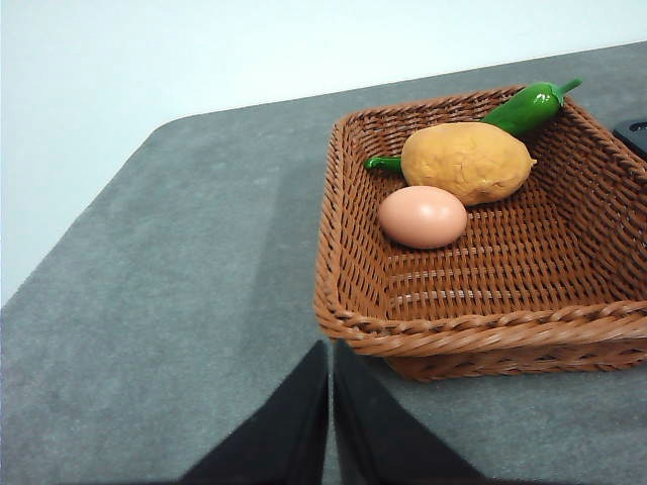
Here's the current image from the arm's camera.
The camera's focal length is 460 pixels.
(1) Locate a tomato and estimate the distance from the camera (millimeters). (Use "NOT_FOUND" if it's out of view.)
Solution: NOT_FOUND
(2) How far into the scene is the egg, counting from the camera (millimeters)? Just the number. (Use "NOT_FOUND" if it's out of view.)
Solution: 301
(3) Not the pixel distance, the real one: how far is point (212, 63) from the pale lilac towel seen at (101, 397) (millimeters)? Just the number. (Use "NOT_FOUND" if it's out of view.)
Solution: NOT_FOUND
